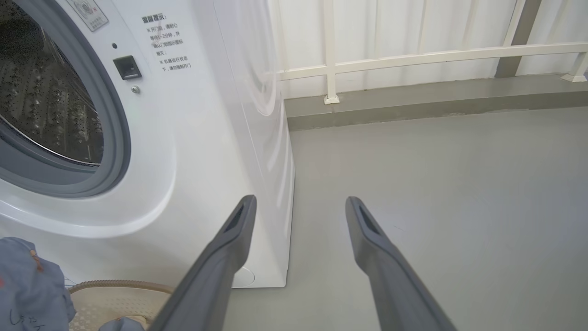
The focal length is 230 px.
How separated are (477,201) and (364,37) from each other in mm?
738

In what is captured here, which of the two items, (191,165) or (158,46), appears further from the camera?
(191,165)

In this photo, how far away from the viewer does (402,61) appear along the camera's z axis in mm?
939

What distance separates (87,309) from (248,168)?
437mm

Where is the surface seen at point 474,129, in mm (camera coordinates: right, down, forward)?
(679, -123, 838)

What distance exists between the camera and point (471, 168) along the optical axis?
674 millimetres

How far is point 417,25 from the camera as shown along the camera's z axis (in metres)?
0.90

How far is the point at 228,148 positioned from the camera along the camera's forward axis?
0.26m

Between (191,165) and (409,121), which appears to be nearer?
(191,165)

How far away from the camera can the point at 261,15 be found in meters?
0.42

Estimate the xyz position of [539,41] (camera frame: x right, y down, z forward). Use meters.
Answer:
(1.002, -0.495, 0.865)

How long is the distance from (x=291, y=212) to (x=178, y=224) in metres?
0.30

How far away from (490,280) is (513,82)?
39.02 inches

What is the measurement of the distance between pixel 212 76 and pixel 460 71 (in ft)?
4.01

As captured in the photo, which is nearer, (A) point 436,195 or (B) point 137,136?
(B) point 137,136

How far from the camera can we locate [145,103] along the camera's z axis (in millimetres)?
245

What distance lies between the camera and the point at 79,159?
1.288 ft

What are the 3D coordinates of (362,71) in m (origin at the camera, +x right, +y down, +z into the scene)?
(0.323, -0.427, 1.061)

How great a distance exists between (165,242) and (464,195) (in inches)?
27.62

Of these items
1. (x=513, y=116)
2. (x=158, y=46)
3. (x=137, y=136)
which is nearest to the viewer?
(x=158, y=46)

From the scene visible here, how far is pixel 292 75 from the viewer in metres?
0.99

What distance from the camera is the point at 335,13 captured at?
888 mm

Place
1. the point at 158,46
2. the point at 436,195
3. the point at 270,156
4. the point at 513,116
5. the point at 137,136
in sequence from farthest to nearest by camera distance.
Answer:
the point at 513,116, the point at 436,195, the point at 270,156, the point at 137,136, the point at 158,46
